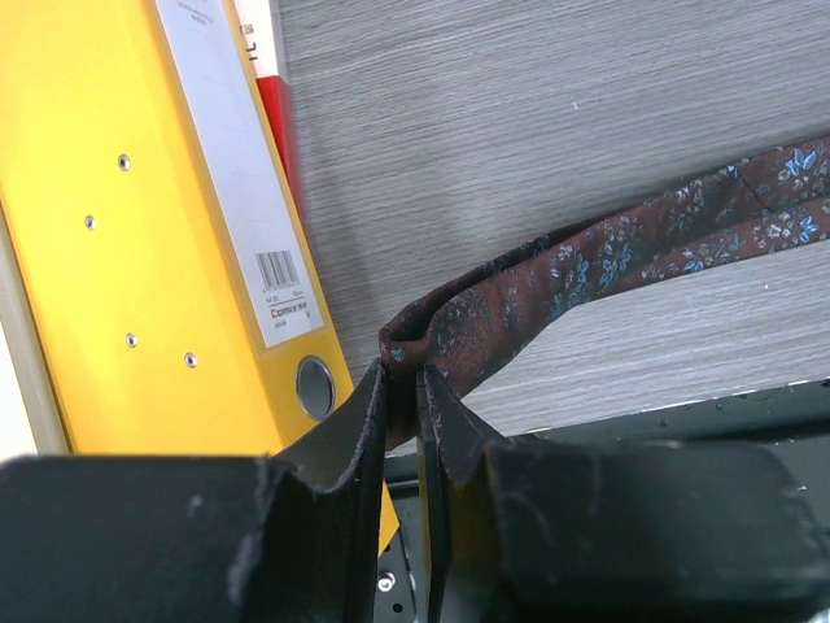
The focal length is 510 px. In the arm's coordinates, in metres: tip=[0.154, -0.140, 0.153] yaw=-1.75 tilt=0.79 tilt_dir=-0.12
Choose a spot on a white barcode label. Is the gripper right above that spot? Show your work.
White barcode label: pixel (278, 271)
Where the gripper would land: (422, 324)
Offset right in the picture ~ -0.060 m
Offset up in the picture ~ 0.031 m
Picture right, in the arm's axes = (cos(yaw), sin(yaw)) = (cos(-1.75), sin(-1.75)) = (-0.178, -0.984)
Picture up, in the arm's axes = (-sin(yaw), cos(yaw)) = (0.984, -0.178)
Move = offset right * picture right + offset up * picture up = -0.060 * (-0.178, -0.984) + 0.031 * (0.984, -0.178) = (0.041, 0.054) m
Goal = tip + move = (0.154, -0.140) + (0.041, 0.054) = (0.195, -0.086) m
Distance to move = sqrt(0.041**2 + 0.054**2) = 0.068 m
Lined up (within 0.02 m)? 0.068 >= 0.02, so no
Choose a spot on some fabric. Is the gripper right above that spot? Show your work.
Fabric: pixel (765, 204)
Where the gripper would land: (422, 324)
Offset right in the picture ~ 0.179 m
Offset up in the picture ~ 0.065 m
Picture right, in the arm's axes = (cos(yaw), sin(yaw)) = (cos(-1.75), sin(-1.75)) = (-0.178, -0.984)
Picture up, in the arm's axes = (-sin(yaw), cos(yaw)) = (0.984, -0.178)
Move = offset right * picture right + offset up * picture up = 0.179 * (-0.178, -0.984) + 0.065 * (0.984, -0.178) = (0.032, -0.188) m
Goal = tip + move = (0.154, -0.140) + (0.032, -0.188) = (0.186, -0.328) m
Distance to move = sqrt(0.032**2 + (-0.188)**2) = 0.191 m
Lined up (within 0.02 m)? 0.191 >= 0.02, so no
